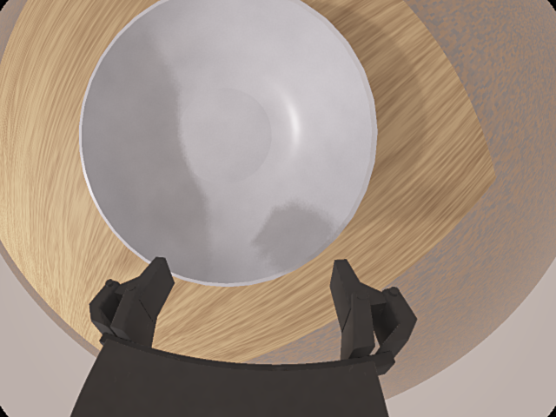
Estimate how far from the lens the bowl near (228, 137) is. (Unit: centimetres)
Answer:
Around 14.1 centimetres
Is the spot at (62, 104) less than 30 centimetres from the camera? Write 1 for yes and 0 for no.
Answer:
1
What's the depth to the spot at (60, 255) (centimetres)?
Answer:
Around 20.0 centimetres
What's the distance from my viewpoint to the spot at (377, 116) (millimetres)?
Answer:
Around 136 millimetres
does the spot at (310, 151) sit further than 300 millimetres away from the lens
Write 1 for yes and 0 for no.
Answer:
0
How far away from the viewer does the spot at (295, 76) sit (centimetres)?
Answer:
Around 11.2 centimetres
